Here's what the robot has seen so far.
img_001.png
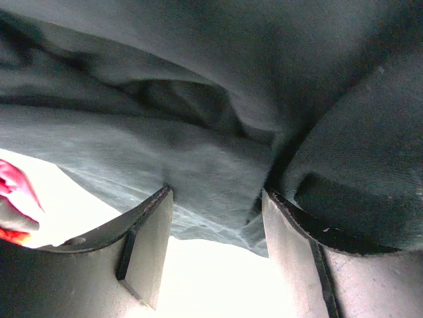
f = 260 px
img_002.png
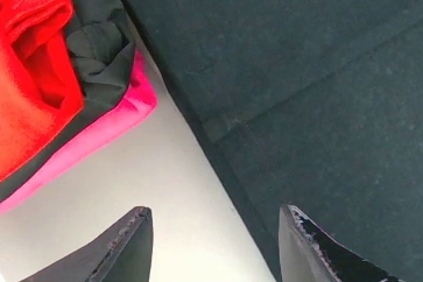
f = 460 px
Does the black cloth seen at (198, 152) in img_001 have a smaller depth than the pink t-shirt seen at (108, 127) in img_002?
Yes.

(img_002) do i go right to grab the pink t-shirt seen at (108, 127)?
No.

